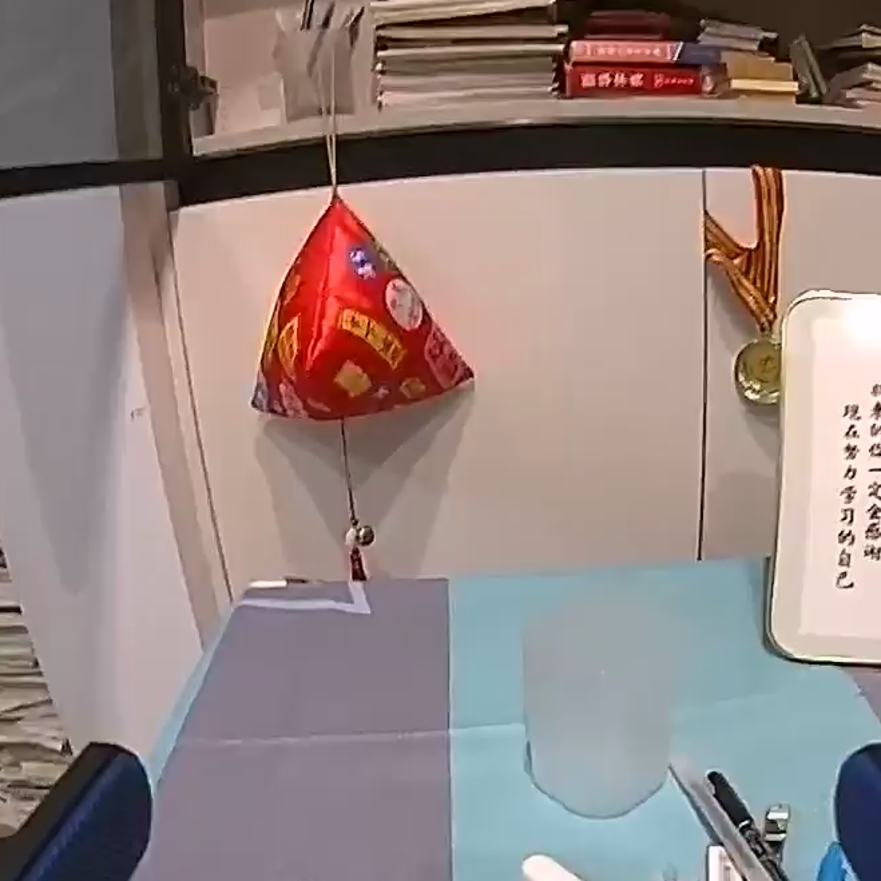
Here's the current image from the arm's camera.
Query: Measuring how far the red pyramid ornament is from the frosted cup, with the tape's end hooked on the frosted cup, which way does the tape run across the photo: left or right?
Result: left
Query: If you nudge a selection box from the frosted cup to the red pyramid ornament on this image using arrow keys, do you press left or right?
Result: left
